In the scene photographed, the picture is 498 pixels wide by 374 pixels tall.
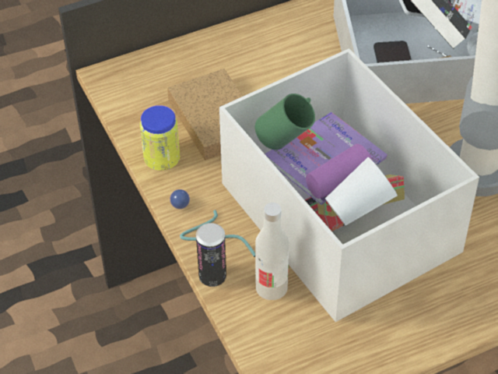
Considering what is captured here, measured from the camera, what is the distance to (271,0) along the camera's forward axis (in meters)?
2.70

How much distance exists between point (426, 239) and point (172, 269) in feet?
4.14

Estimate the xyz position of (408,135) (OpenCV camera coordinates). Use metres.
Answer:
(0.306, -0.097, 2.208)

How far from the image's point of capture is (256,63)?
257.8cm

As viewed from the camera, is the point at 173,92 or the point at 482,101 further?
the point at 173,92

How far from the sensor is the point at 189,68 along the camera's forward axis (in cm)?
257.0

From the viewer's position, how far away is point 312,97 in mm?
2312

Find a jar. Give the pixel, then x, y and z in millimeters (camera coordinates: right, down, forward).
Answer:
(159,138), at (-177, -97, 2293)

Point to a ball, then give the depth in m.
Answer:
(180, 199), 2.277 m

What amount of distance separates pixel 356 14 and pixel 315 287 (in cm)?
80.0

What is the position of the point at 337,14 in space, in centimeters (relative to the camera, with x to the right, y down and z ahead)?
(20.0, -39.1, 261.8)

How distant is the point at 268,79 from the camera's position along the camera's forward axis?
2.54m

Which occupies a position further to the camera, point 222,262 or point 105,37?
point 105,37

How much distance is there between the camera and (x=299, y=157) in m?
2.20

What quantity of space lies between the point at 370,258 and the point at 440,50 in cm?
73.8

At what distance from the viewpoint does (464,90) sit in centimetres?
248.1

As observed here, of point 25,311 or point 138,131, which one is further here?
point 25,311

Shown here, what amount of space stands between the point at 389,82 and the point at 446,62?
124mm

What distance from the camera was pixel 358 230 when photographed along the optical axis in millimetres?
2264
